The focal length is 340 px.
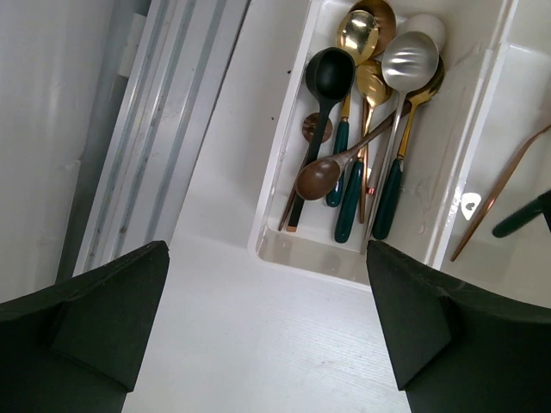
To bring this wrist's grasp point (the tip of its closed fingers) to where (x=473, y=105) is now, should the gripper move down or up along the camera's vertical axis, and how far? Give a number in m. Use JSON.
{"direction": "up", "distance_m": 0.096}

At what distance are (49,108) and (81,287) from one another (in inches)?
12.05

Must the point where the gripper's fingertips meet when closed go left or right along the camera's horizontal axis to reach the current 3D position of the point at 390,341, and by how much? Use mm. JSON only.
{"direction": "right", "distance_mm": 45}

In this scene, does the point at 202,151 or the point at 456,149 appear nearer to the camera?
the point at 456,149

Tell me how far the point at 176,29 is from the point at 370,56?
0.205 m

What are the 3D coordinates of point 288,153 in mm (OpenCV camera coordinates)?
(11, -58, 340)

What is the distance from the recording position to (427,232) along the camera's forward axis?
10.68 inches

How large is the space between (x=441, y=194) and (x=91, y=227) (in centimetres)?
37.3

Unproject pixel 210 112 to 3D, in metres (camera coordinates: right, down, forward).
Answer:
(-0.071, -0.104, 0.354)

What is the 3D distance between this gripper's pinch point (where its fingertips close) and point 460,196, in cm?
18.2

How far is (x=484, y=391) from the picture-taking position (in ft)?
0.219

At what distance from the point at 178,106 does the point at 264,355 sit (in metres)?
0.285

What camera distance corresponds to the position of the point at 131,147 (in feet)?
1.222

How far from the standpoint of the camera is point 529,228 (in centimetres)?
35.1

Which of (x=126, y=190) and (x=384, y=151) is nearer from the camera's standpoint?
(x=384, y=151)

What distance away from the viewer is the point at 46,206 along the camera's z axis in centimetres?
35.8

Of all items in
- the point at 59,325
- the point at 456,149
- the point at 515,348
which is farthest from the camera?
the point at 456,149

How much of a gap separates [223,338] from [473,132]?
1.009 ft

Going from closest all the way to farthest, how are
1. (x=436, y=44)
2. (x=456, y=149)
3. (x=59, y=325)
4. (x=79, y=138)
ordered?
(x=59, y=325)
(x=456, y=149)
(x=436, y=44)
(x=79, y=138)

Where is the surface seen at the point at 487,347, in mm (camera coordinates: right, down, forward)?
(39, 25, 62)

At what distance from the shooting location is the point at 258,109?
0.342 metres

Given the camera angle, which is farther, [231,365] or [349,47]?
[231,365]

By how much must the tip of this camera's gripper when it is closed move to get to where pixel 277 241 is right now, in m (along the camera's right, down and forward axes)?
(0.006, 0.013, 0.177)

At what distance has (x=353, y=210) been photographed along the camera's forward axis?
0.336 meters

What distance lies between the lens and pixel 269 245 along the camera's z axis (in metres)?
0.299

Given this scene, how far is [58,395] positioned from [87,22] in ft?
1.252

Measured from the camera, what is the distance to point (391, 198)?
0.333 metres
